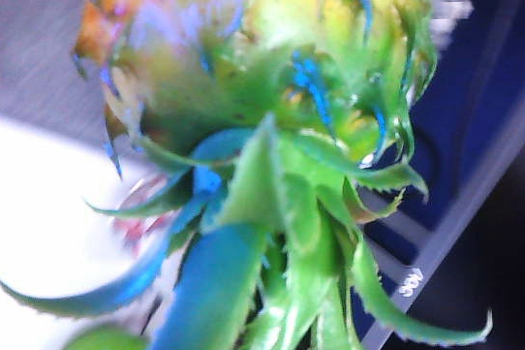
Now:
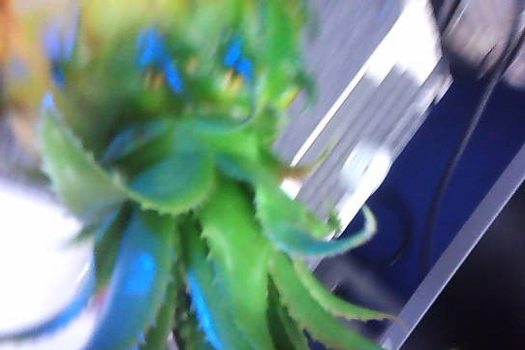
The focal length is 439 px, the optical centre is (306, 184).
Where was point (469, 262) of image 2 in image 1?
[500, 183]
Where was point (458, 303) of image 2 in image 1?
[489, 225]
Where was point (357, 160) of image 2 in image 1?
hidden
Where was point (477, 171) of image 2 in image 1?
[508, 94]
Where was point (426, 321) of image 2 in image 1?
[457, 244]
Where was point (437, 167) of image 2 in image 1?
[466, 93]
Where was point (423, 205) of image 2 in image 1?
[453, 134]
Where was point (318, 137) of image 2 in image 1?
hidden
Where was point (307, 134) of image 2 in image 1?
hidden
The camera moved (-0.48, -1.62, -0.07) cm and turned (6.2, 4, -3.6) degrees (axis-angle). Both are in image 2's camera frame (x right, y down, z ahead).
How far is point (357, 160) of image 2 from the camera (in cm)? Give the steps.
Match in image 1: hidden, so can't triangulate
Depth ≈ 42.8 cm
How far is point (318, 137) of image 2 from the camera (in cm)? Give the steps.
Match in image 1: hidden, so can't triangulate
Depth ≈ 38.7 cm
